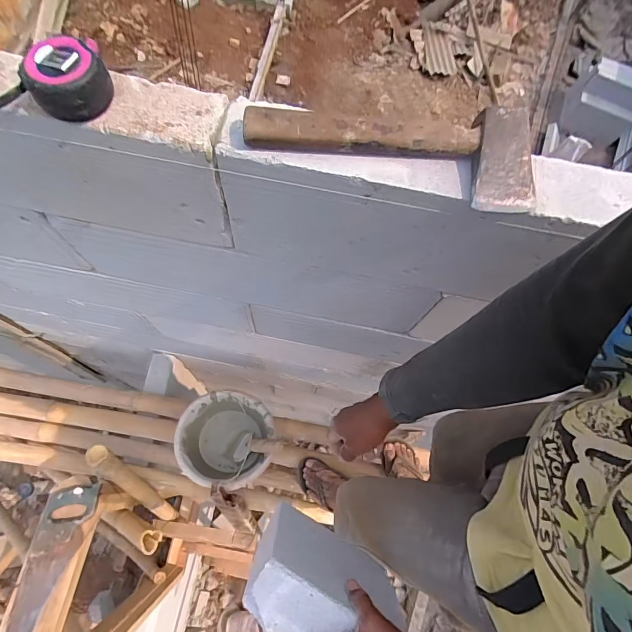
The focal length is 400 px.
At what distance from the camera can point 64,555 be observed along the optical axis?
0.823 metres

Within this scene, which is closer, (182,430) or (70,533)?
(70,533)

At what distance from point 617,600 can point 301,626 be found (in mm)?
377

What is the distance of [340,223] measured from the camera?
18.19 inches

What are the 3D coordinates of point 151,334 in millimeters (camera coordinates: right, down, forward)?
(-481, 54, 1149)

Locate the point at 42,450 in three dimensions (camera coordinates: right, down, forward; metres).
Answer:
(-0.843, 0.414, 1.190)

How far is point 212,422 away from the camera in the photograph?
119.3 centimetres

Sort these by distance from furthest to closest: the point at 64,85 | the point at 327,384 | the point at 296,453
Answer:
the point at 327,384 → the point at 296,453 → the point at 64,85

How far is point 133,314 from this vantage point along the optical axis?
100.9 centimetres

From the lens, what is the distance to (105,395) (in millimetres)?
1285

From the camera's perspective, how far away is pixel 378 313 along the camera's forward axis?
27.22 inches

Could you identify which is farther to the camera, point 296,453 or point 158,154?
point 296,453

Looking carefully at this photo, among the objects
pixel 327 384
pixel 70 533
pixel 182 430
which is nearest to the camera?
pixel 70 533

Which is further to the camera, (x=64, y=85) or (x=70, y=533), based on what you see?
(x=70, y=533)

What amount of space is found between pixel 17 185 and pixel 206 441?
884 mm

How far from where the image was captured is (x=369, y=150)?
0.383 meters

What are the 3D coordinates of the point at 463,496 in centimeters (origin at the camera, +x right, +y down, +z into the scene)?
(20.7, 25.5, 56.4)

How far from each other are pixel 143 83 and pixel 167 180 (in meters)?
0.094

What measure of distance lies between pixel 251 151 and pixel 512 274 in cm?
34.4

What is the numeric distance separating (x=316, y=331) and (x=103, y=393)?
854 mm

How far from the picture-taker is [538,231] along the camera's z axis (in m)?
0.412

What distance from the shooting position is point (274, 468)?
3.946 feet

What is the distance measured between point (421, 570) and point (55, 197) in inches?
26.68
